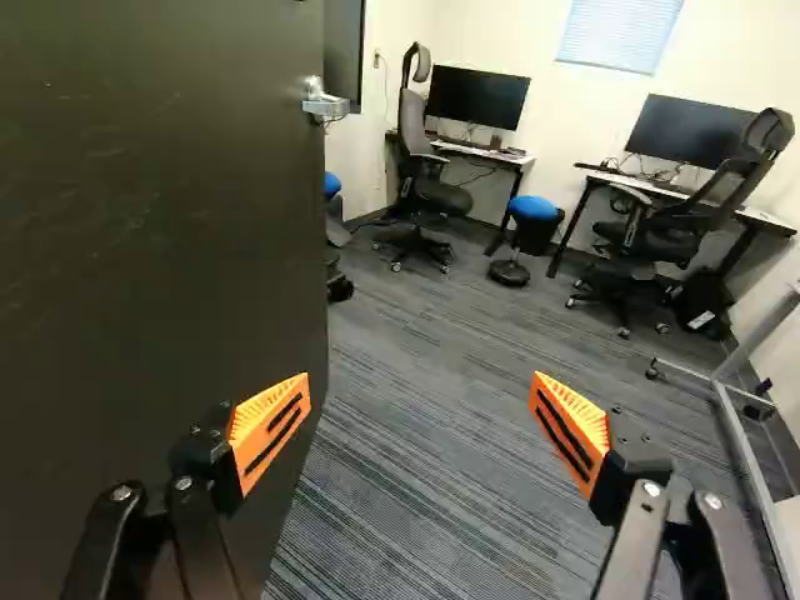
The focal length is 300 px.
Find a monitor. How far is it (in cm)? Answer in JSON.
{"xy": [470, 96], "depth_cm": 243.0}
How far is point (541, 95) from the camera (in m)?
2.404
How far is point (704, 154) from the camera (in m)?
1.961
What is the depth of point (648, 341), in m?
1.853
